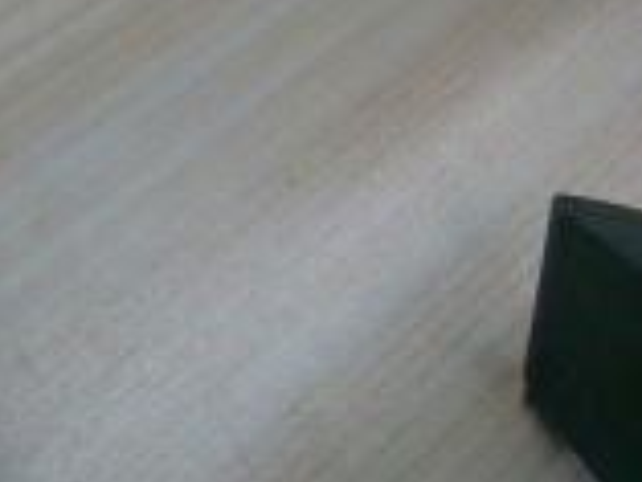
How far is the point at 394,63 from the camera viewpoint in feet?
0.43

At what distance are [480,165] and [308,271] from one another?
1.16 inches

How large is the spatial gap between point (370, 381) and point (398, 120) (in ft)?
0.12

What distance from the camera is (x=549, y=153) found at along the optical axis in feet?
0.43

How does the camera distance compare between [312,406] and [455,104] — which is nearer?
[312,406]

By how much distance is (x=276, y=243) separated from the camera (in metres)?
0.12

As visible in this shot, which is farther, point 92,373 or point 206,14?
point 206,14

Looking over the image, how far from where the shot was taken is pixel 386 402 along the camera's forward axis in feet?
0.36

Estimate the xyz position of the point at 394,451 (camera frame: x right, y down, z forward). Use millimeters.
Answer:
(8, 24, 109)

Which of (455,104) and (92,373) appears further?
(455,104)

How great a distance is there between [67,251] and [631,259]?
64 mm

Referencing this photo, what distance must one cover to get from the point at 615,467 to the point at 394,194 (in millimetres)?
46

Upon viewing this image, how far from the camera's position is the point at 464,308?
11.8 centimetres

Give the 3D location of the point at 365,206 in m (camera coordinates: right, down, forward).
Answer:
(0.005, -0.005, 0.122)

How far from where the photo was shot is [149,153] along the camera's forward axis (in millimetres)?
118

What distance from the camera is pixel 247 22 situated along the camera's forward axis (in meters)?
0.13

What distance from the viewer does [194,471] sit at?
0.10 m

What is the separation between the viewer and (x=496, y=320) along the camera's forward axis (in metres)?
0.12

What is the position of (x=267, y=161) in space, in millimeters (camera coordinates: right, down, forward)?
(-8, -11, 122)

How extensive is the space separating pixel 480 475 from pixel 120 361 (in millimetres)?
44
